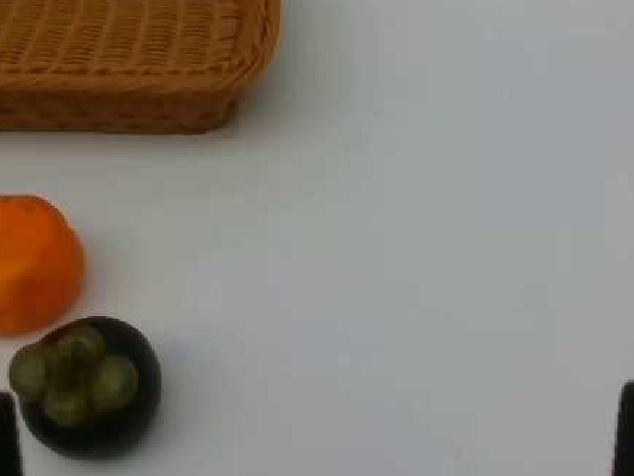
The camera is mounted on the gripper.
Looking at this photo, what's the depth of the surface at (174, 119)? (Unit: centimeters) About 53.3 centimeters.
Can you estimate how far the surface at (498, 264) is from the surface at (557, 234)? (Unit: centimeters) About 4.1 centimeters.
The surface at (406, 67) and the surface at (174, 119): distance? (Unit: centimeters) About 16.4 centimeters.
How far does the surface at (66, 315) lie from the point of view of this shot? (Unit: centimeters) About 45.9 centimeters.
